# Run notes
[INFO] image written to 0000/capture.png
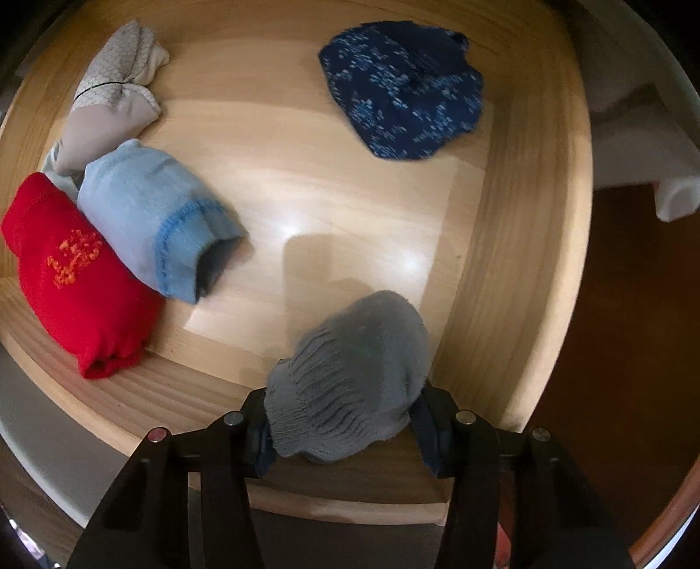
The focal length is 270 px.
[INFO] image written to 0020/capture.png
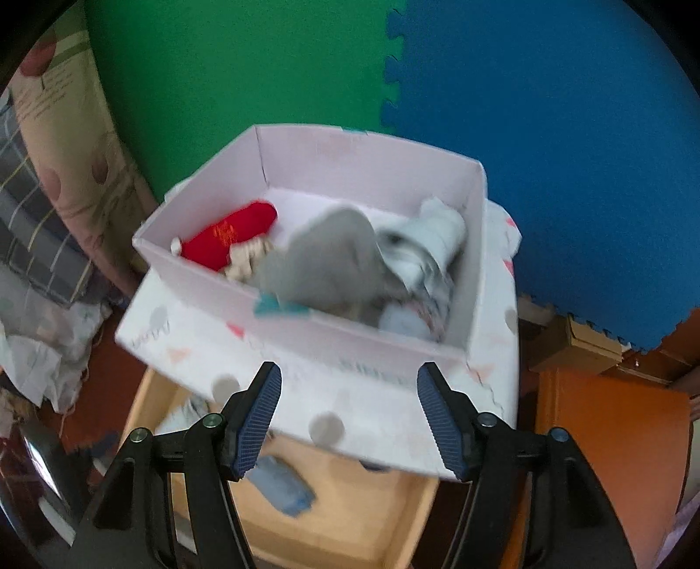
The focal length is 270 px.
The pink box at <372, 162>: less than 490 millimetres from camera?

yes

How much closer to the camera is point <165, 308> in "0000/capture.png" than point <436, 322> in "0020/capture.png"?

98 millimetres

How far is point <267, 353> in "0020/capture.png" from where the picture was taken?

245 millimetres

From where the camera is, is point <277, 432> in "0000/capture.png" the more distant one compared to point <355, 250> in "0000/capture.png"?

no

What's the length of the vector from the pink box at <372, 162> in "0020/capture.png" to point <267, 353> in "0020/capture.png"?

243 millimetres

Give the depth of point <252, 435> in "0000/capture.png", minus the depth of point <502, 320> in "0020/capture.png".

-188 millimetres

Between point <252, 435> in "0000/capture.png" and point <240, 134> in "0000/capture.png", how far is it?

129 millimetres

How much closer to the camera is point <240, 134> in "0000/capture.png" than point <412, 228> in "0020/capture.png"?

97 millimetres

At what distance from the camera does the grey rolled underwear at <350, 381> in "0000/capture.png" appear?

83 millimetres

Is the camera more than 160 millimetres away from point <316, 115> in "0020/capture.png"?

yes

